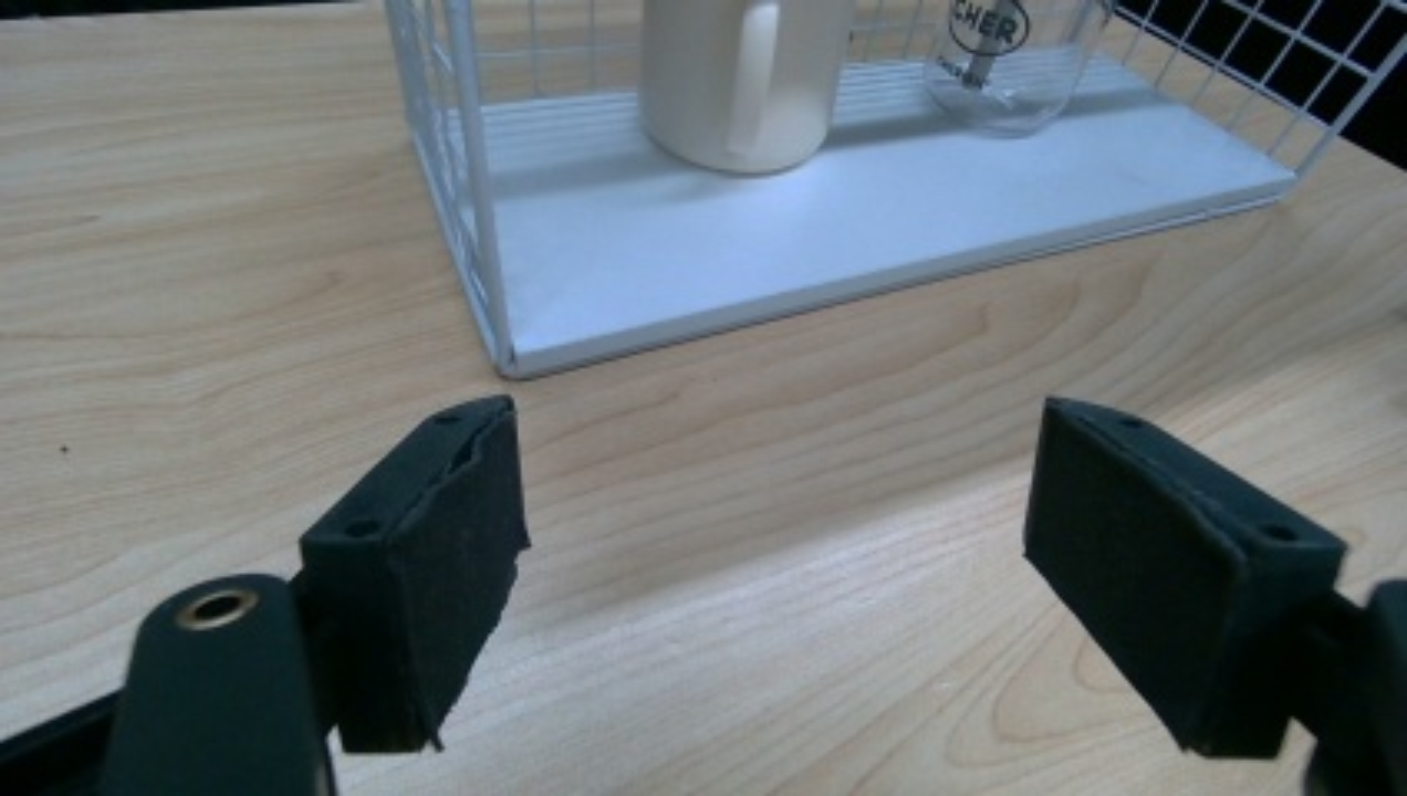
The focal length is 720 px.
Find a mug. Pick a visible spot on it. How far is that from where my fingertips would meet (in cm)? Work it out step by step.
Where the fingertips would meet: pixel (765, 446), depth ≈ 11.4 cm
Mug: pixel (741, 81), depth ≈ 24.3 cm
Ahead = object depth − fingertip depth = 24.3 − 11.4 = 12.9 cm
Right of the fingertips ≈ 0.3 cm
Down from the fingertips ≈ -11.5 cm
Total distance = √(ahead² + right² + down²) = √(12.9² + 0.3² + (-11.5)²) = 17.3 cm
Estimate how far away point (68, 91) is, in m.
0.31
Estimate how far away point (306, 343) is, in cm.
23.5
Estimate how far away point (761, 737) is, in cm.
17.1
